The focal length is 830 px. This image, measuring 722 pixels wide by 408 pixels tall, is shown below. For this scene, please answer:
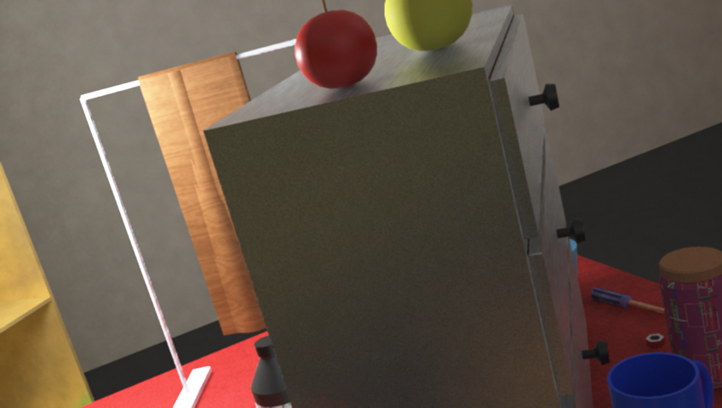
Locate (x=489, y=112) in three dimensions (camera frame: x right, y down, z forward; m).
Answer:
(0.097, -0.069, 0.626)

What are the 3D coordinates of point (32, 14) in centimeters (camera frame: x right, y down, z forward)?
(-135.8, -78.4, 343.5)

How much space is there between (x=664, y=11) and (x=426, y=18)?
13.980ft

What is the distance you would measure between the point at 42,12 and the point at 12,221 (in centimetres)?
213.2

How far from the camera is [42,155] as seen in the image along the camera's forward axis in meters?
3.538

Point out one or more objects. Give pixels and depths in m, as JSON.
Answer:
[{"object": "nut", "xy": [655, 341], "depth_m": 1.044}, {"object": "jar", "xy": [694, 305], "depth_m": 0.898}]

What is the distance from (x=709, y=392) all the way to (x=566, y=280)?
0.178 m

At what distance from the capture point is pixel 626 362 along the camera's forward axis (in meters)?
0.831

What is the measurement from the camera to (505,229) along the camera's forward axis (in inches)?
25.72

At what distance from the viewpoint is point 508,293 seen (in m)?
0.670

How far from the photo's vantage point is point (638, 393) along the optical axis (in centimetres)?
84.3

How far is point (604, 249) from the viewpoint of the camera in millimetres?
3548

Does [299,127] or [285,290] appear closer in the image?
[299,127]

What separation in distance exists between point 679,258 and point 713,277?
4.7 cm

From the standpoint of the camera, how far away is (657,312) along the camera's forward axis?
1.114 m

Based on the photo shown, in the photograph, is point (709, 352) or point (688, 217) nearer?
point (709, 352)

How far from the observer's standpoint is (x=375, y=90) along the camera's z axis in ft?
2.119

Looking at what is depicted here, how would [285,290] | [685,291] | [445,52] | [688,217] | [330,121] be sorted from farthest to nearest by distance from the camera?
[688,217]
[685,291]
[445,52]
[285,290]
[330,121]
